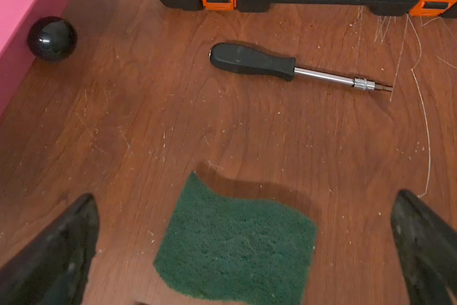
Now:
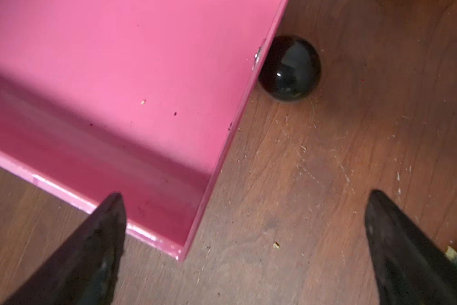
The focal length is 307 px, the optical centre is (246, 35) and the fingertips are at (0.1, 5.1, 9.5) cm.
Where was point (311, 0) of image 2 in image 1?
[113, 22]
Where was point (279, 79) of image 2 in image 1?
[41, 44]
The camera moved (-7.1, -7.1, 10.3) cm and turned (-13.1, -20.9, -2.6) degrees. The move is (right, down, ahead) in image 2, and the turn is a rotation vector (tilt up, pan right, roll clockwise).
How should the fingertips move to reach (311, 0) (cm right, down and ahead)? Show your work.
Same point in image 1: (113, 22)
Lens distortion: small
With the camera's turn undone = (113, 22) rotated by (13.1, 20.9, 2.6) degrees = (233, -50)
Disparity in x = 233 - 311 = -78 px
Pixels from centre = 233 - 246 = -13 px
Depth = (focal length * move right - pixels from centre * move ahead) / disparity = (307 * (-7.1) - (-13) * 10.3) / (-78) = (-2179.7 - (-133.9)) / (-78) = -2045.8 / (-78) = 26.2 cm
Right of the camera: about 5.6 cm
Down from the camera: about -2.8 cm
From the fingertips = (right, down, depth) - fingertips = (5.6, -2.8, 26.2) - (0.1, 5.1, 9.5) = (5.5, -7.9, 16.7) cm
Between the fingers? no
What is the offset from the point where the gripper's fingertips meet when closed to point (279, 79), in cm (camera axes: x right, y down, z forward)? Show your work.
Same point in image 1: (41, 44)
Lens distortion: small
With the camera's turn undone = (41, 44) rotated by (13.1, 20.9, 2.6) degrees = (175, -30)
Disparity in y = -30 - 79 = -109 px
Pixels from centre = -30 - 35 = -65 px
Depth = (focal length * move down - pixels from centre * move ahead) / disparity = (307 * (-7.1) - (-65) * 10.3) / (-109) = (-2179.7 - (-669.5)) / (-109) = -1510.2 / (-109) = 13.9 cm
Right of the camera = (x - centre x) * depth / focal length = (279 - 246) * 13.9 / 307 = 1.5 cm
Down from the camera = (y - centre y) * depth / focal length = (79 - 35) * 13.9 / 307 = 2.0 cm
From the fingertips = (right, down, depth) - fingertips = (1.5, 2.0, 13.9) - (0.1, 5.1, 9.5) = (1.4, -3.1, 4.4) cm
Between the fingers? no
